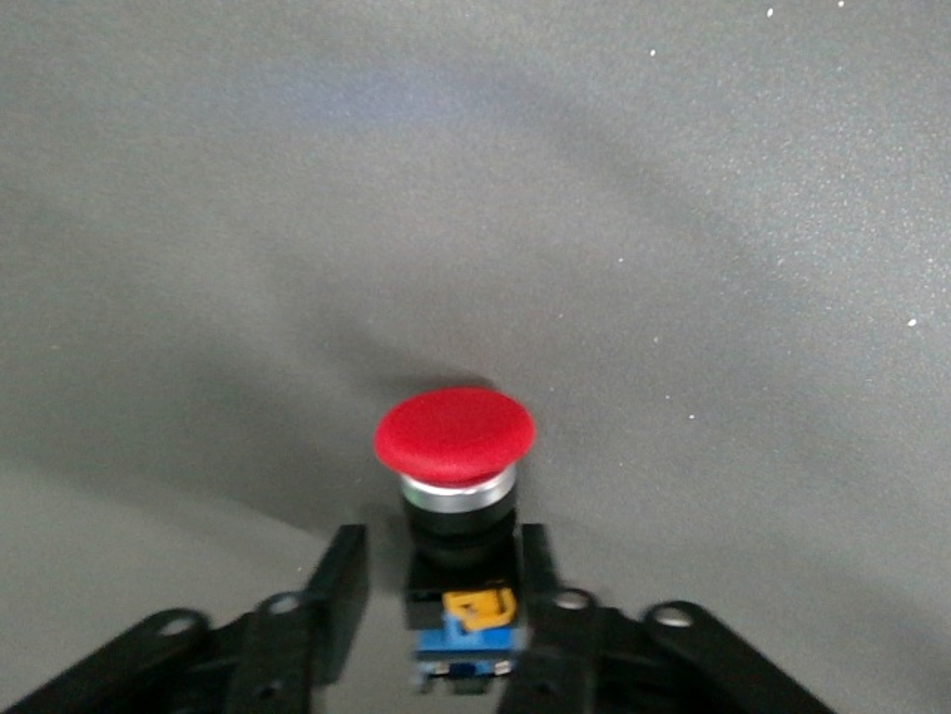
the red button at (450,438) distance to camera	13.4 cm
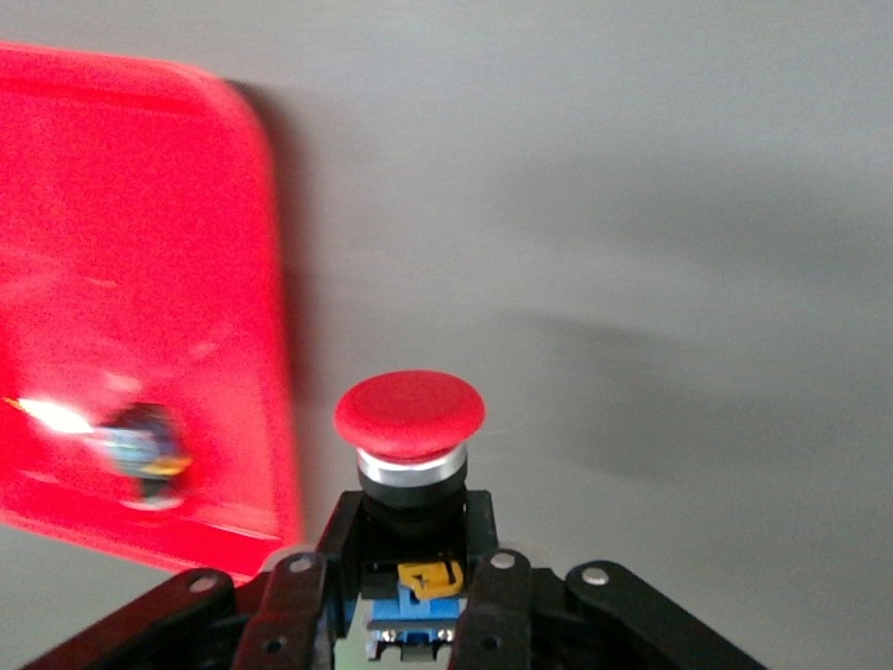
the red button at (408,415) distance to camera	12.9 cm
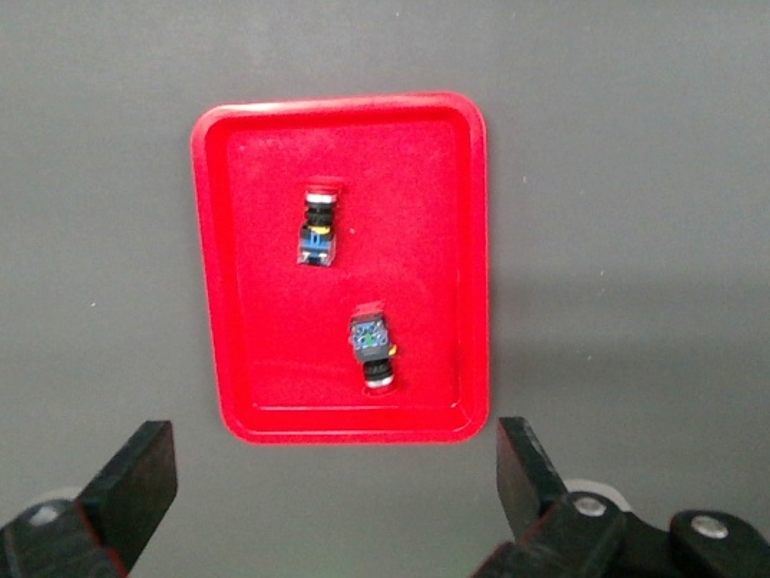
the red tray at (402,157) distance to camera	52.3 cm
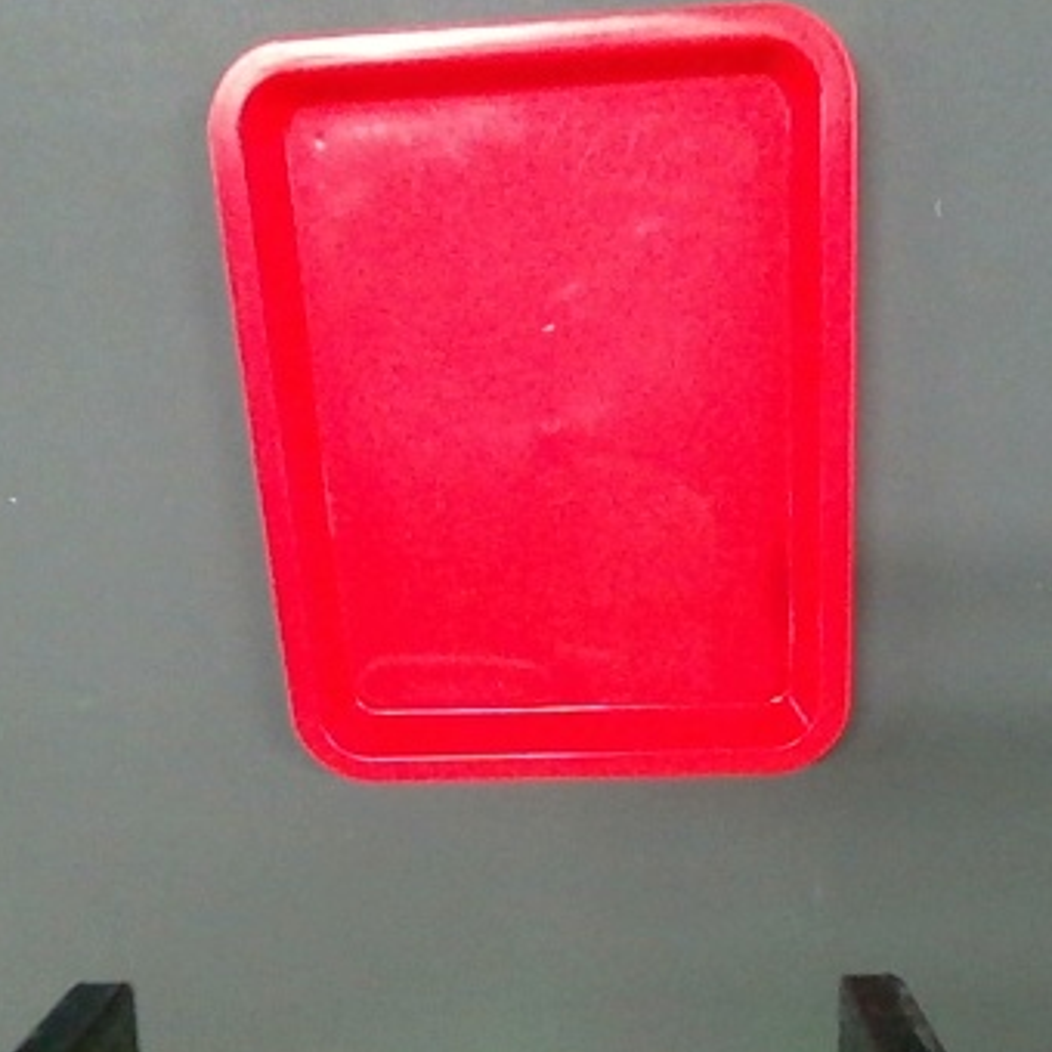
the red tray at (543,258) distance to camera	53.1 cm
